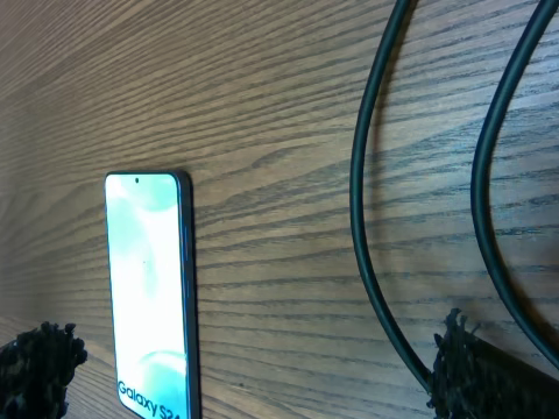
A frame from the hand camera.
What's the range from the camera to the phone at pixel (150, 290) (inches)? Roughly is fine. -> I'd say 9 in.
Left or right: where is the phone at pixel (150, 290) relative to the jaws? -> The answer is left.
